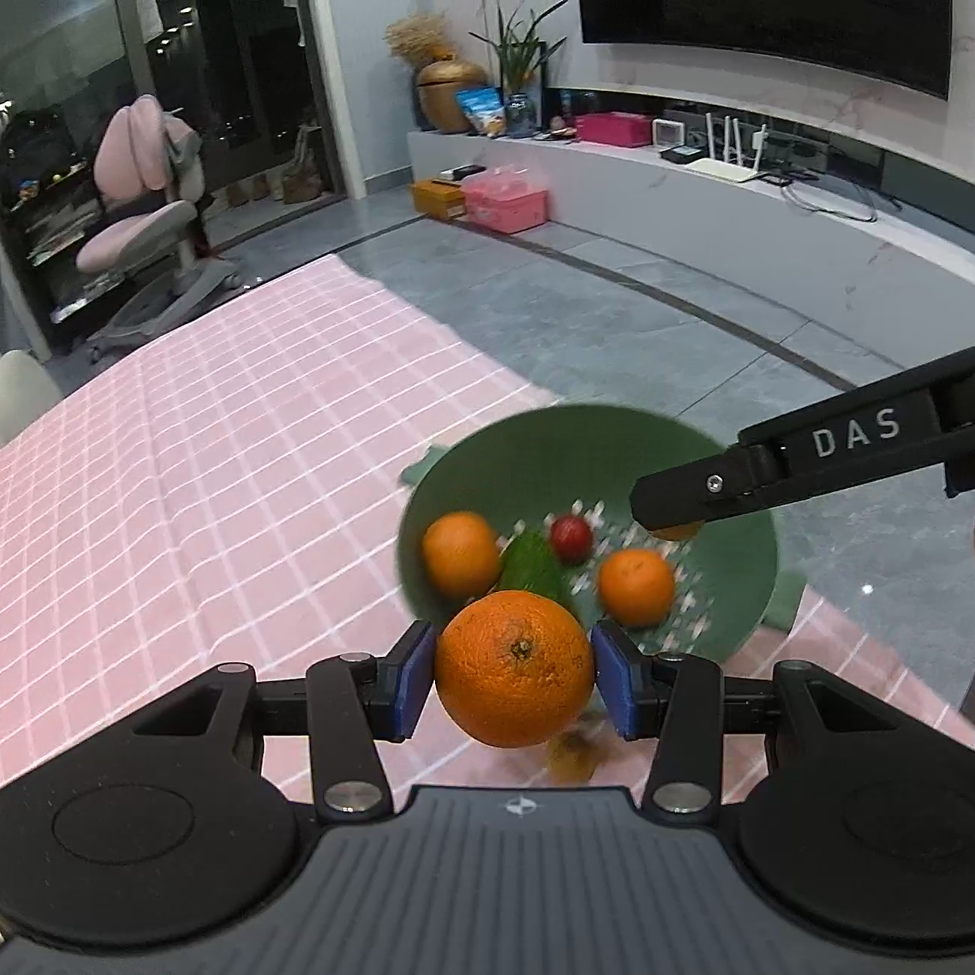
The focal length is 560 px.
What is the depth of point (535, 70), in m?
1.702
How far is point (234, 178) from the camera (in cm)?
291.6
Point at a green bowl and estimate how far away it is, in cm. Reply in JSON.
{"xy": [592, 443], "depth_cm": 34.5}
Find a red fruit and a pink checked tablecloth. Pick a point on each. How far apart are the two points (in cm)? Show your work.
Red fruit: at (571, 537), depth: about 33.6 cm
Pink checked tablecloth: at (180, 466), depth: about 46.6 cm
Difference across the image: about 36.2 cm
Depth difference = 46.6 - 33.6 = 13.0 cm
Distance = sqrt(difference across the image^2 + depth difference^2) = sqrt(36.2^2 + 13.0^2) = 38.5 cm
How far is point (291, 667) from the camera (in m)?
0.316
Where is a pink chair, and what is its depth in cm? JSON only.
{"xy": [142, 218], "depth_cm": 145.2}
